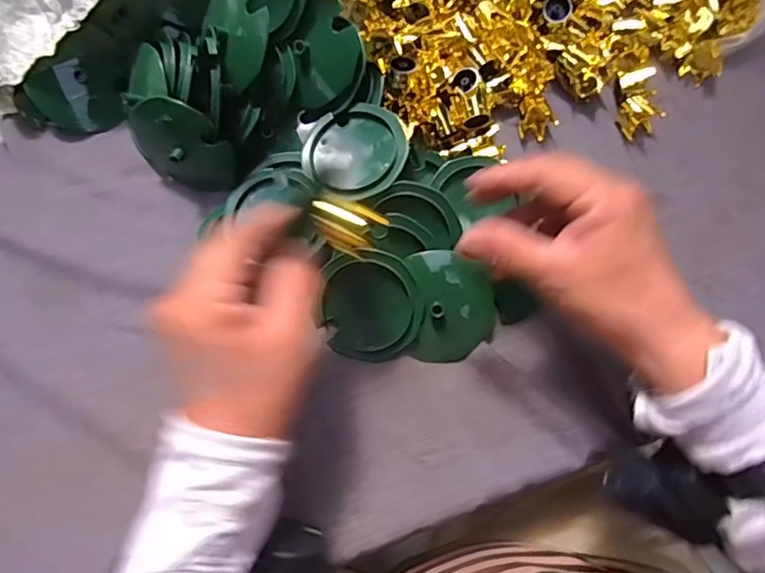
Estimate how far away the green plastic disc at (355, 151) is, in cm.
37.7
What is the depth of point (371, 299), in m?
0.347
